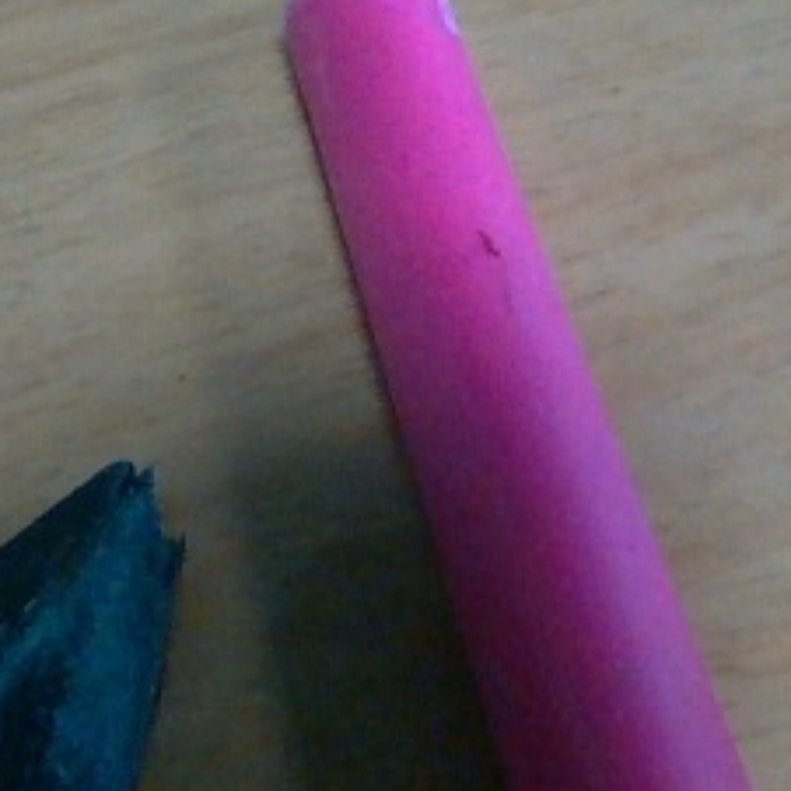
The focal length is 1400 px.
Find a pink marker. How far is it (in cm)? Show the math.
Pixel: (530, 516)
Opposite edges: (441, 551), (636, 483)
Apparent span = sqrt((636 - 441)^2 + (551 - 483)^2) = 207 px
Physical span: about 1.5 cm
Depth = focal length * physical span / apparent span = 1400 * 1.5 / 207 = 10.1 cm
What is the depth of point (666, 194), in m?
0.127
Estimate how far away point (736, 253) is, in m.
0.125
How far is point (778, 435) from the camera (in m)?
0.116
